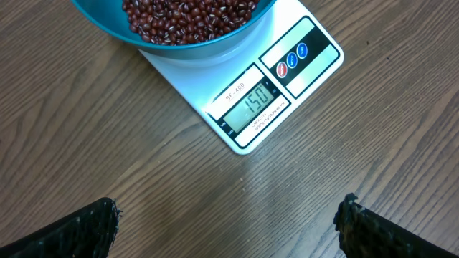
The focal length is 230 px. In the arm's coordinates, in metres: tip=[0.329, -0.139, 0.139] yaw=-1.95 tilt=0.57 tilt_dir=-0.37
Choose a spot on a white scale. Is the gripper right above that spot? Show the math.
White scale: pixel (244, 87)
Spot straight below the gripper: (230, 178)
Gap right in the image ~ 0.013 m
Gap up in the image ~ 0.090 m
Image right, in the arm's axes = (cos(yaw), sin(yaw)) = (cos(-1.95), sin(-1.95)) = (-0.370, -0.929)
Image up, in the arm's axes = (-sin(yaw), cos(yaw)) = (0.929, -0.370)
Move = gap right * image right + gap up * image up = 0.013 * (-0.370, -0.929) + 0.090 * (0.929, -0.370) = (0.079, -0.045) m
New position = tip + move = (0.329, -0.139) + (0.079, -0.045) = (0.408, -0.184) m
Distance to move = sqrt(0.079**2 + (-0.045)**2) = 0.091 m
Lined up (within 0.02 m)? 0.091 >= 0.02, so no
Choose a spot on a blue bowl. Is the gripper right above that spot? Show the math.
Blue bowl: pixel (102, 11)
Spot straight below the gripper: (230, 178)
Gap right in the image ~ -0.100 m
Gap up in the image ~ 0.135 m
Image right, in the arm's axes = (cos(yaw), sin(yaw)) = (cos(-1.95), sin(-1.95)) = (-0.370, -0.929)
Image up, in the arm's axes = (-sin(yaw), cos(yaw)) = (0.929, -0.370)
Move = gap right * image right + gap up * image up = -0.100 * (-0.370, -0.929) + 0.135 * (0.929, -0.370) = (0.162, 0.043) m
New position = tip + move = (0.329, -0.139) + (0.162, 0.043) = (0.491, -0.096) m
Distance to move = sqrt(0.162**2 + 0.043**2) = 0.168 m
Lined up (within 0.02 m)? 0.168 >= 0.02, so no
